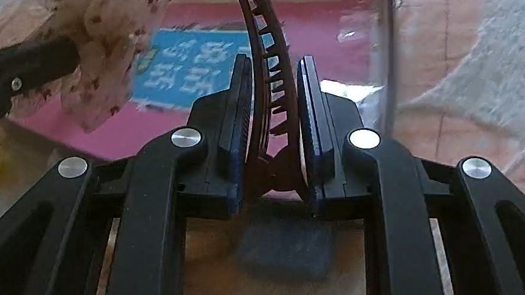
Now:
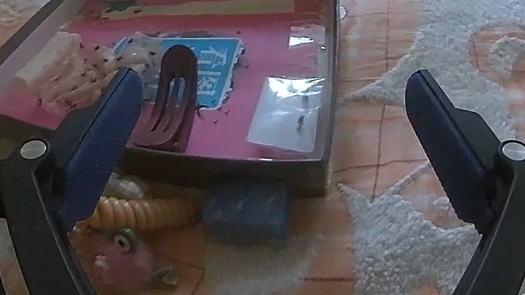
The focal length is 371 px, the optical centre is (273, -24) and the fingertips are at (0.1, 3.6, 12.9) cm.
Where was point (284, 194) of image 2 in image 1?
[330, 229]
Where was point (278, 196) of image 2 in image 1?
[322, 232]
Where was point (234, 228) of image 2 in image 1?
[272, 266]
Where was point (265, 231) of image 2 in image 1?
[304, 269]
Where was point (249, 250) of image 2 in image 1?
[286, 286]
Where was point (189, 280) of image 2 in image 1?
out of view
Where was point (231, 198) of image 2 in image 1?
[269, 229]
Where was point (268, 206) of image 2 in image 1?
[310, 240]
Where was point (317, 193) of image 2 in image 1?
[366, 224]
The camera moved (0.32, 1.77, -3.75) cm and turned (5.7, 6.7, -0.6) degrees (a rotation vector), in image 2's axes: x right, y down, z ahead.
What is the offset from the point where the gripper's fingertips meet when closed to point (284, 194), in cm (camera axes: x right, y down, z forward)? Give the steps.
Match in image 1: (330, 229)
Lens distortion: too large to triangulate
Depth ≈ 16.3 cm
Right of the camera ≈ 0.6 cm
Down from the camera ≈ 11.0 cm
Offset = (right, down, depth) - fingertips = (0.6, 11.0, 16.3) - (0.1, 3.6, 12.9) = (0.5, 7.4, 3.4) cm
Between the fingers? no
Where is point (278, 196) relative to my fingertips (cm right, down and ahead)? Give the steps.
Match in image 1: (322, 232)
Lens distortion: too large to triangulate
Depth ≈ 16.1 cm
Right of the camera ≈ 0.2 cm
Down from the camera ≈ 11.0 cm
Offset = (right, down, depth) - fingertips = (0.2, 11.0, 16.1) - (0.1, 3.6, 12.9) = (0.1, 7.4, 3.2) cm
Between the fingers? no
